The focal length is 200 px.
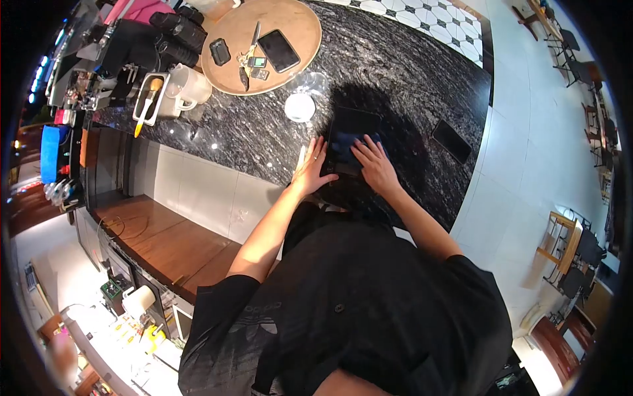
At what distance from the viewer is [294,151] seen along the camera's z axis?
0.56m

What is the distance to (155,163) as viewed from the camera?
1559 millimetres

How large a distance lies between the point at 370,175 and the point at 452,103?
392 millimetres

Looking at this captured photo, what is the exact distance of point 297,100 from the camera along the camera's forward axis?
46.5 cm

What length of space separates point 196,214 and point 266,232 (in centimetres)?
158.9

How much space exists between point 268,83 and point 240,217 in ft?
4.18

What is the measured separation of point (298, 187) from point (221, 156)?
29.6cm

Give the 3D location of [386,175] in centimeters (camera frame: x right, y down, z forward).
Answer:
(16.5, -6.6, 46.5)

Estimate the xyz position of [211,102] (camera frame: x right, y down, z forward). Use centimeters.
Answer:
(-35.0, -32.9, 54.3)

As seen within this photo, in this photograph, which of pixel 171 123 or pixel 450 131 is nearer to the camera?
pixel 171 123

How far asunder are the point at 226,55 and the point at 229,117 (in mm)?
214

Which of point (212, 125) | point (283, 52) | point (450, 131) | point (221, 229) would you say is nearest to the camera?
point (283, 52)

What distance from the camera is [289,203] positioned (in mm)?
467

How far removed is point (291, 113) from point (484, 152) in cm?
167.7

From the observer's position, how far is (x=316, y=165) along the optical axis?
20.81 inches

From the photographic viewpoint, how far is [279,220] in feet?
1.39

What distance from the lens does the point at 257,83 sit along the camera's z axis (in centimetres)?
51.1

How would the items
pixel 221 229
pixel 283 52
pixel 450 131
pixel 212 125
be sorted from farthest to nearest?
pixel 221 229 → pixel 450 131 → pixel 212 125 → pixel 283 52

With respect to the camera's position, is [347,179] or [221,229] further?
[221,229]

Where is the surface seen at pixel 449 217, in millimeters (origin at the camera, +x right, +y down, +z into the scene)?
(435, 48, 563)

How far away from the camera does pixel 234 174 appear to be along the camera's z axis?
1.50 meters

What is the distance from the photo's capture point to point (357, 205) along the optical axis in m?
0.58
